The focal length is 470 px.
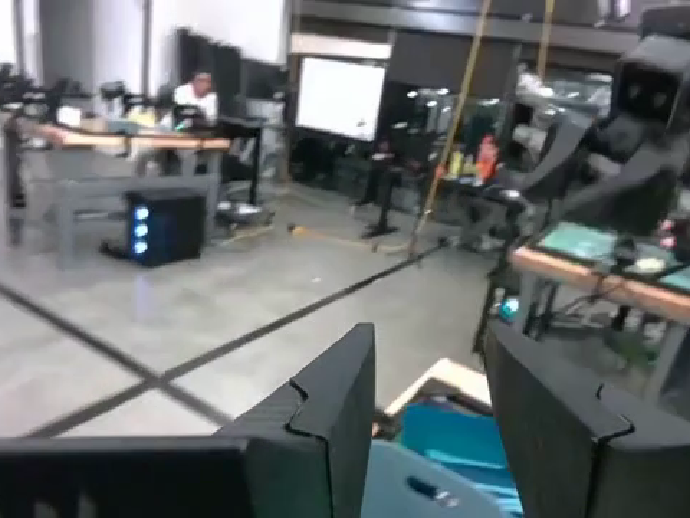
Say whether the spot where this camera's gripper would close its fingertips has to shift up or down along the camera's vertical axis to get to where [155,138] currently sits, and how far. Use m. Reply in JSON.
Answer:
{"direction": "up", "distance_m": 0.773}

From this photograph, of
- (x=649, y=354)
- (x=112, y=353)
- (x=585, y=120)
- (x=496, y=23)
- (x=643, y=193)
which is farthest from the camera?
(x=496, y=23)

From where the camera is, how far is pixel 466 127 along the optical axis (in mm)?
4408

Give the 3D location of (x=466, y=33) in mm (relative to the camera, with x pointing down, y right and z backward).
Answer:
(-2218, 1201, -4494)

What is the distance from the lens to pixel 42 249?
3.13 m

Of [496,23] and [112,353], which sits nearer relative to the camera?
[112,353]

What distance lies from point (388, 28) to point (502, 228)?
239.7cm

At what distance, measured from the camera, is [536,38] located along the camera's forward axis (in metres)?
4.26

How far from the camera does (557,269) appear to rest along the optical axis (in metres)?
1.76

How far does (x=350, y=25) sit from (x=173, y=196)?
3.07 metres

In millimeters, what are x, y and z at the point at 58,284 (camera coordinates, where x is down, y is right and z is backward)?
(141, -1587, -2731)

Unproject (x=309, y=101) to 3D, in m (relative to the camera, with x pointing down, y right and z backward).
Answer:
(-1.787, -0.386, -5.357)

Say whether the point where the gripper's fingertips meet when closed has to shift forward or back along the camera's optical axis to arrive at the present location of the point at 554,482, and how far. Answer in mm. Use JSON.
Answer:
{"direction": "back", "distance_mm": 39}

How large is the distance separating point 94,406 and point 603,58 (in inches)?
183.58

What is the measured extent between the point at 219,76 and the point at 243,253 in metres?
1.40

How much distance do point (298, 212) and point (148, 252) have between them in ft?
6.75

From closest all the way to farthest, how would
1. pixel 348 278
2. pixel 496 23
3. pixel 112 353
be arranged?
pixel 112 353 < pixel 348 278 < pixel 496 23

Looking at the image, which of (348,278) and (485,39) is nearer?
(348,278)

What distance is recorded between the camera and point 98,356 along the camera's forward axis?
2.15 metres

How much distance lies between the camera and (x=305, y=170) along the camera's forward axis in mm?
5663

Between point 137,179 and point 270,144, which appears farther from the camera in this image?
point 270,144

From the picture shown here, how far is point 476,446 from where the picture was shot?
0.65 m

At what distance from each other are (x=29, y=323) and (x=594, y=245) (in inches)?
104.68

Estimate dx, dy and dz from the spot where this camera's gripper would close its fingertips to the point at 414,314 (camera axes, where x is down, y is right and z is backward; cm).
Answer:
(34.5, 44.4, -293.5)

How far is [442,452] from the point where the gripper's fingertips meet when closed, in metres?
0.61

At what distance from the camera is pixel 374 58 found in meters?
4.97

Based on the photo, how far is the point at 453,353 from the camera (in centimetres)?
263.1
